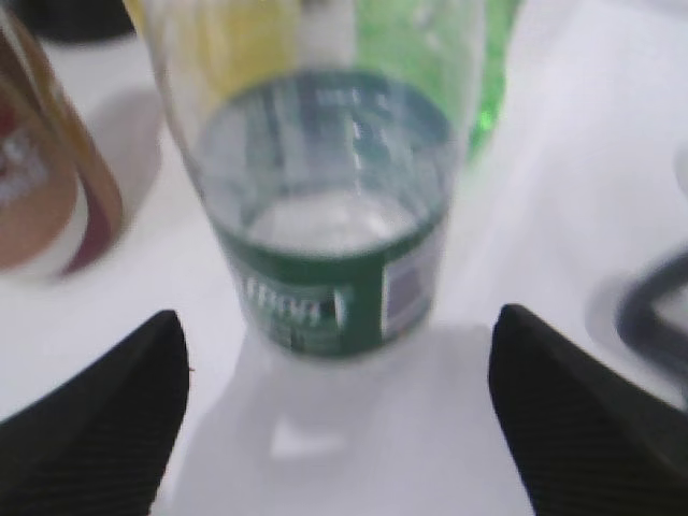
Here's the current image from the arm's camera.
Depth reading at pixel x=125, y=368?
Roughly 9.0 cm
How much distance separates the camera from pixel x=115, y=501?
Roughly 8.5 cm
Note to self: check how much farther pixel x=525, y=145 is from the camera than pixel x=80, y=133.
Roughly 3.7 cm
